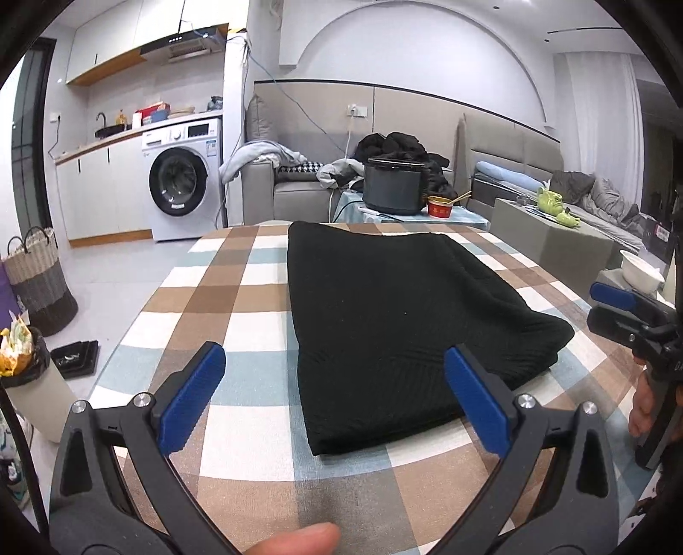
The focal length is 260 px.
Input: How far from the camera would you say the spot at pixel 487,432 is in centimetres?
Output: 6.5 cm
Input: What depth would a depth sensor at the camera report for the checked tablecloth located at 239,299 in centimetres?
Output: 35.7 cm
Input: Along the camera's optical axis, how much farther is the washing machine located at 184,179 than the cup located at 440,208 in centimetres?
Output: 74.2 cm
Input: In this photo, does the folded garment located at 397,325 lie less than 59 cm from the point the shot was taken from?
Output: yep
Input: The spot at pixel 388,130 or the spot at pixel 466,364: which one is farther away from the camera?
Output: the spot at pixel 388,130
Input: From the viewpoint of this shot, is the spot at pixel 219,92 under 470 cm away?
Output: yep
